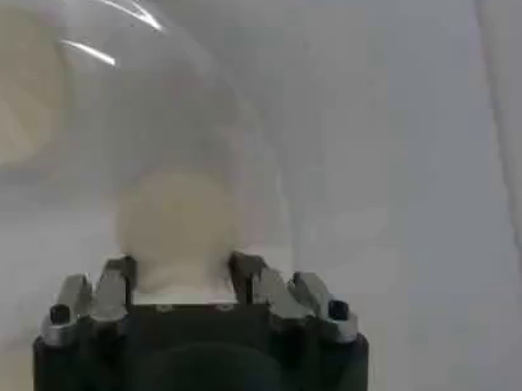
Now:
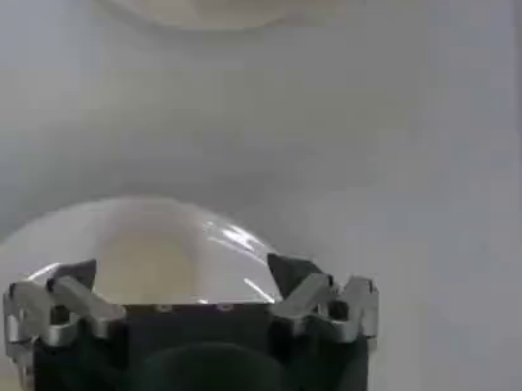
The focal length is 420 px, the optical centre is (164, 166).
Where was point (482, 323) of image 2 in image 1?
[434, 105]
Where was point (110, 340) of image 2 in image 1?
on the gripper
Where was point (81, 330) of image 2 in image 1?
on the gripper
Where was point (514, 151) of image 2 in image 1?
out of view
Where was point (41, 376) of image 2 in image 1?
on the gripper
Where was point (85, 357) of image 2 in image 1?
on the gripper
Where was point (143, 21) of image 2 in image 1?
out of view
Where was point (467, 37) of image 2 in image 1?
out of view
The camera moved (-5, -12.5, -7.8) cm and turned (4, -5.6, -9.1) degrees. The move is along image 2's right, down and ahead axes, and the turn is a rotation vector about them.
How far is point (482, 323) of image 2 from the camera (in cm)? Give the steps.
In image 1: (434, 105)
Lens distortion: too large to triangulate
Depth: about 35.4 cm
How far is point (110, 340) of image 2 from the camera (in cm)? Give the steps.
In image 1: it moves with the camera, so can't triangulate
Depth: about 12.2 cm
